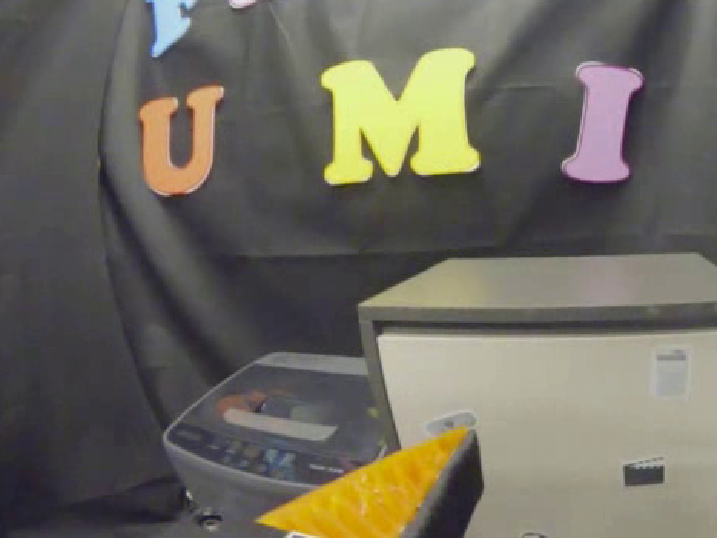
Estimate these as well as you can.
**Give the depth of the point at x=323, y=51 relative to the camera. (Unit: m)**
around 1.084 m

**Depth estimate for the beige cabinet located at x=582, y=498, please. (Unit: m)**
around 0.433 m

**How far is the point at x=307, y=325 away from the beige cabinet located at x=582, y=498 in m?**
around 0.894 m

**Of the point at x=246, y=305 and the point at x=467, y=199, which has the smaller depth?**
the point at x=467, y=199

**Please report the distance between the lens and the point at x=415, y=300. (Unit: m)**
around 0.505 m

